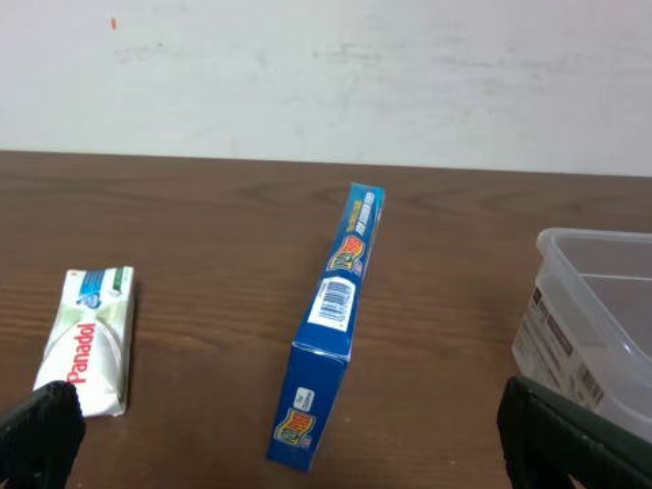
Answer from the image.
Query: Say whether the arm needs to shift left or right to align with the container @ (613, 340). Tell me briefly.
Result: Pretty sure it's right.
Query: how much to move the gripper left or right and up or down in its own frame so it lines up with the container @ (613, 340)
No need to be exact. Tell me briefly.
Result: Shift 16 cm right and 6 cm down.
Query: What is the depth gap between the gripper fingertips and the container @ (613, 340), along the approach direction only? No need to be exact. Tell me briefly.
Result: Roughly 10 cm.
